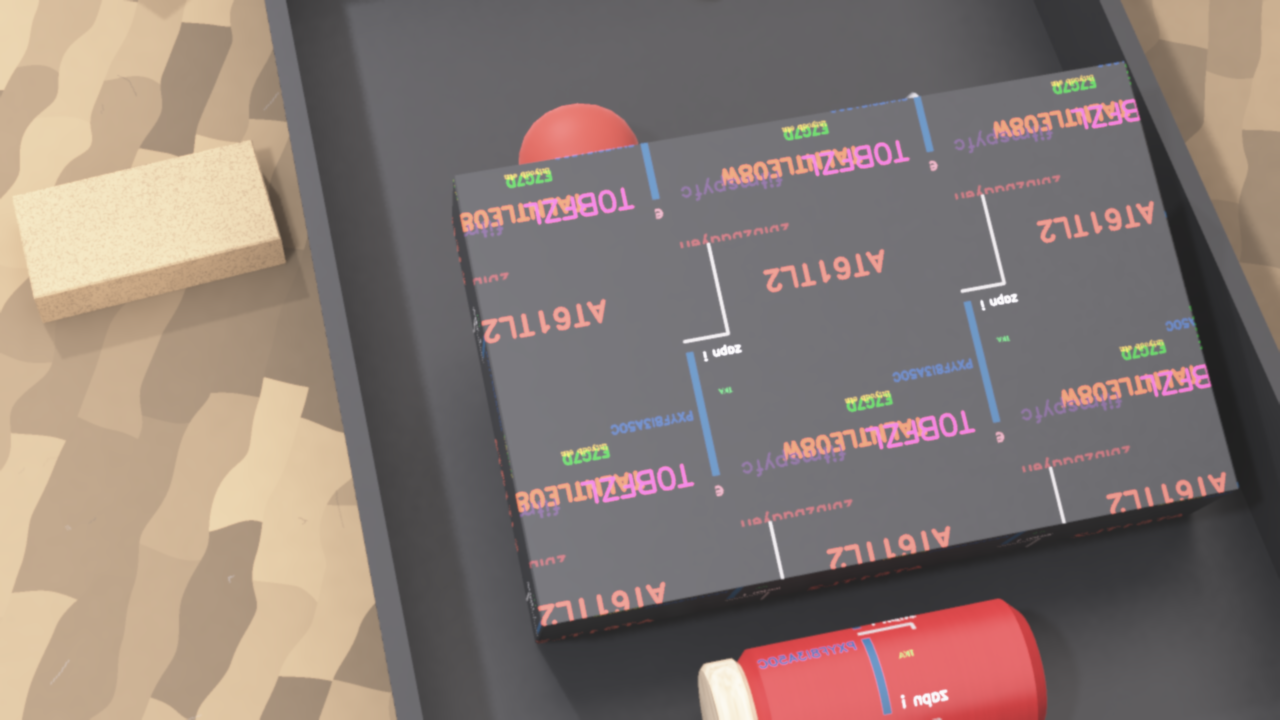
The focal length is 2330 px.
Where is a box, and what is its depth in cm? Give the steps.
Pixel: (834, 348)
Endpoints: (489, 411), (1181, 273)
Size in pixels = √((1181 - 489)² + (411 - 273)²) = 706 px
Physical size ≈ 30.3 cm
Distance = focal length · physical size / size in pixels = 2330 · 30.3 / 706 = 100.0 cm
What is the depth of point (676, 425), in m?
0.97
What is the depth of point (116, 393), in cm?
107.4
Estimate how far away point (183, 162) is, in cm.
112.1
